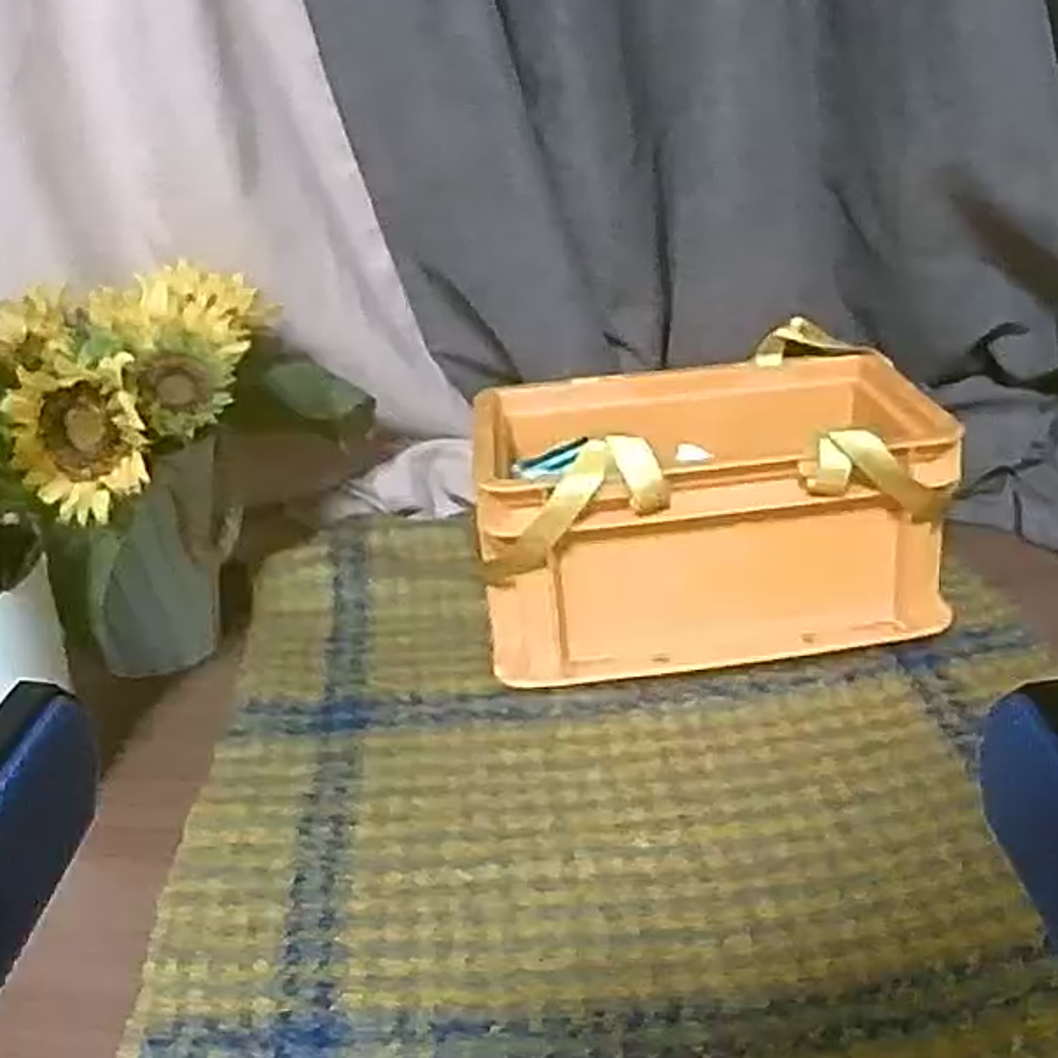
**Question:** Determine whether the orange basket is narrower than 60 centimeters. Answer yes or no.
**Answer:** Yes.

